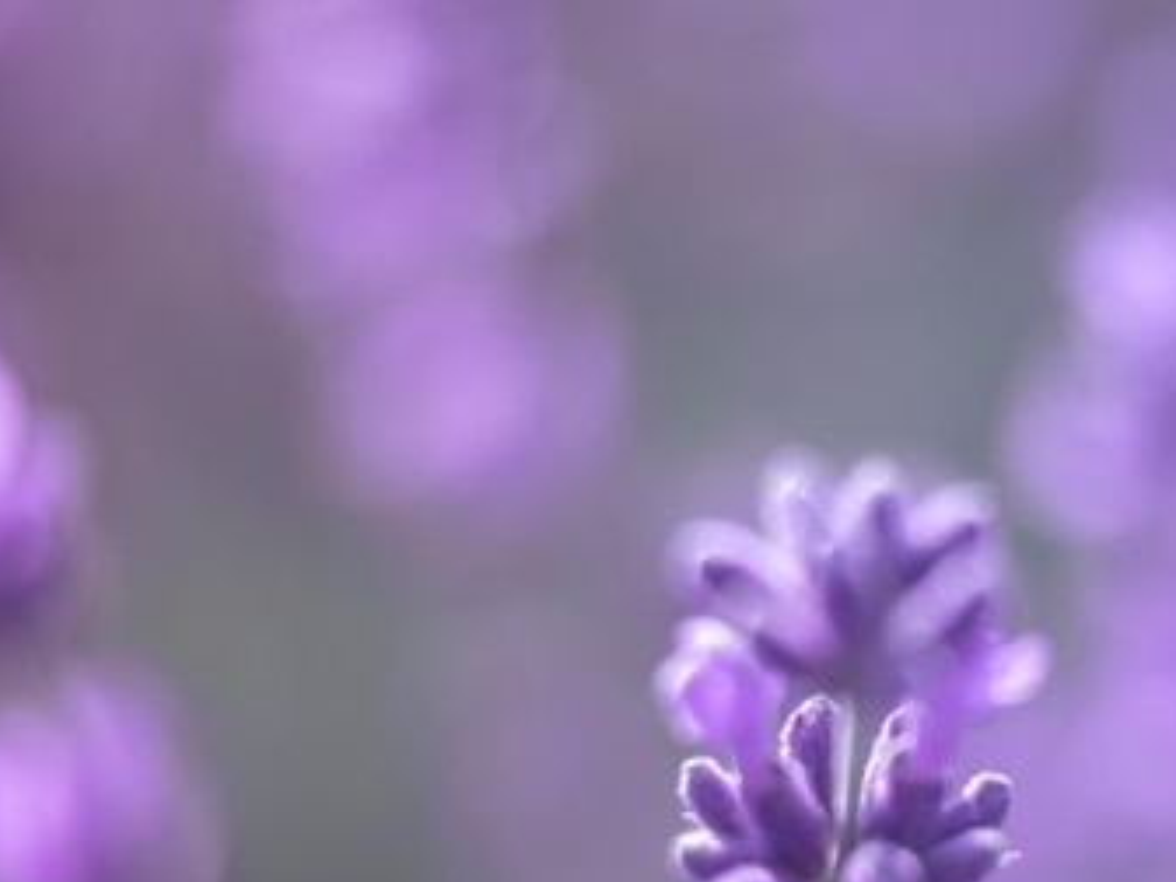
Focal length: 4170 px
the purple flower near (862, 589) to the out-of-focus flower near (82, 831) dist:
9.8 cm
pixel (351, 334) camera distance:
34.9 cm
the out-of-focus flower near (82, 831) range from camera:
27.6 cm
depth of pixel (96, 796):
27.7 cm
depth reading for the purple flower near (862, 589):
19.4 cm
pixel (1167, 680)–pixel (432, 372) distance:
7.9 cm
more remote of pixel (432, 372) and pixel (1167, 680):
pixel (432, 372)
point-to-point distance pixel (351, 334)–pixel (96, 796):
8.1 cm
